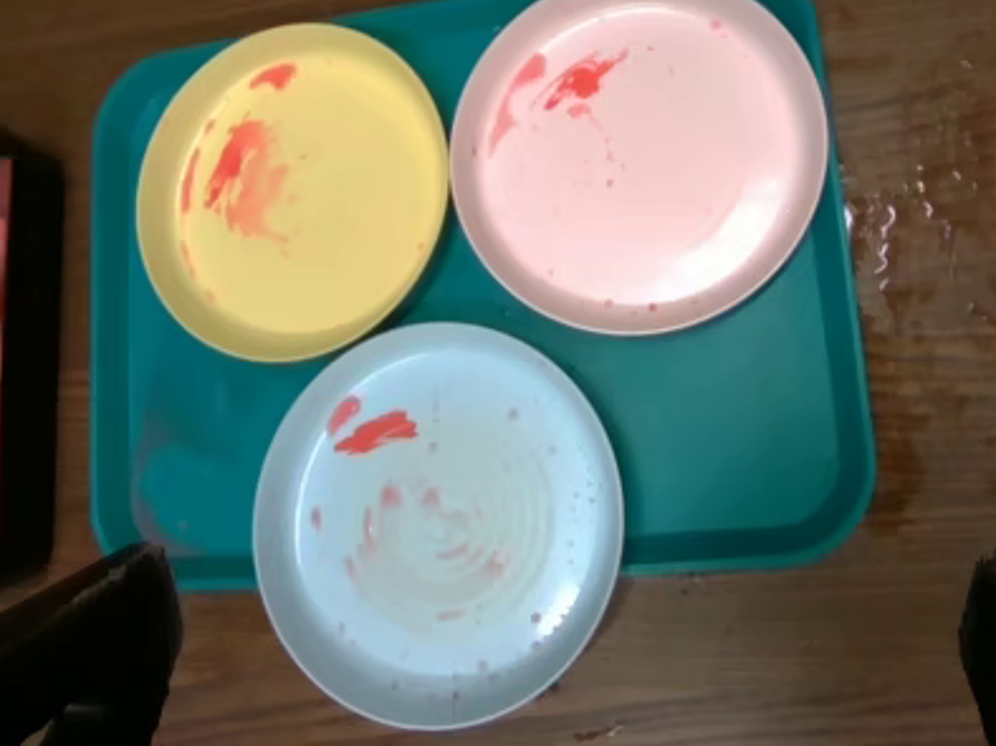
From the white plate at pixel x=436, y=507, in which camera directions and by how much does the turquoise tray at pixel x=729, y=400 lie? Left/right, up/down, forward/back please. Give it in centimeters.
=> 14.3 centimeters right, 5.4 centimeters up and 1.2 centimeters back
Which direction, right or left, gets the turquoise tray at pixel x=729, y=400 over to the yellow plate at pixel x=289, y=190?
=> left
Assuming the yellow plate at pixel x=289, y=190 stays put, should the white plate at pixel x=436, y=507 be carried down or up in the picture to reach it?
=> up
